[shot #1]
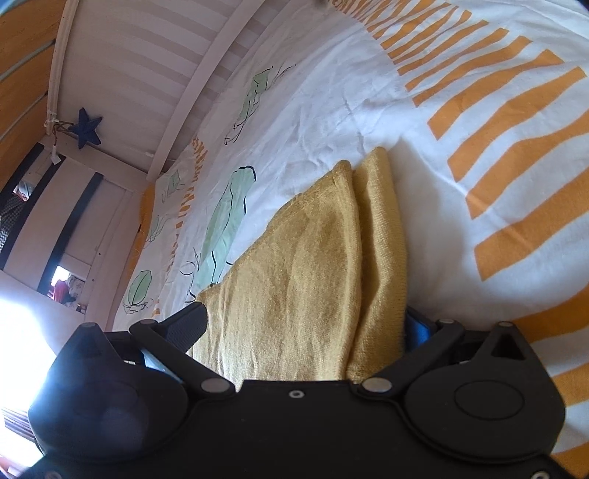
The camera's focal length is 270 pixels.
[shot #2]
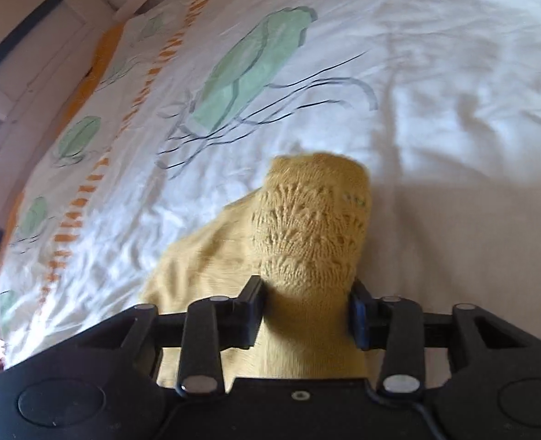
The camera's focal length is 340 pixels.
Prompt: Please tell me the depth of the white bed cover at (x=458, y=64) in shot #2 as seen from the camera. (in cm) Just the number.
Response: 19.7

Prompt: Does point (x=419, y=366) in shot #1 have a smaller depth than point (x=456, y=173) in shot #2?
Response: Yes.

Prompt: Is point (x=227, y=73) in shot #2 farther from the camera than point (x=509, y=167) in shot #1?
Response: Yes.

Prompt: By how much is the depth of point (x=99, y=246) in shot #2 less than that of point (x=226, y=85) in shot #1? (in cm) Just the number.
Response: 45.3

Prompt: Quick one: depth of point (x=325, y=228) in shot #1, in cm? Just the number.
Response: 18.7

